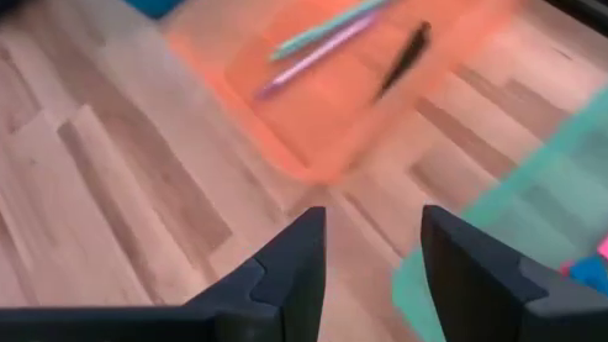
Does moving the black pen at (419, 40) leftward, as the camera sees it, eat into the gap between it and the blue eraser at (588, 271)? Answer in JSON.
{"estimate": "no"}
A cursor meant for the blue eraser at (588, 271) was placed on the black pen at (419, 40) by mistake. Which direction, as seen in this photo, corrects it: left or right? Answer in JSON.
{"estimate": "right"}
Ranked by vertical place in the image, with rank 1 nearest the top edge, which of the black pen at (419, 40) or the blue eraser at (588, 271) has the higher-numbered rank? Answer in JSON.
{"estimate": "the blue eraser"}
